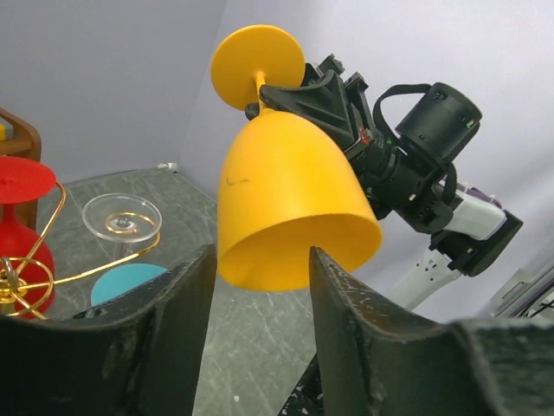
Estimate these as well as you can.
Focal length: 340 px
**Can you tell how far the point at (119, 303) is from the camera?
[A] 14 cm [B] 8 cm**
B

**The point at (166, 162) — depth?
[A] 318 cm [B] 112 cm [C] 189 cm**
B

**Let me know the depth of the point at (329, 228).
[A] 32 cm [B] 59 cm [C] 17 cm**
C

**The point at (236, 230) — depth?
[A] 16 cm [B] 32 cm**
A

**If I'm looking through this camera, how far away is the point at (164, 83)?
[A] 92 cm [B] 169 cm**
A

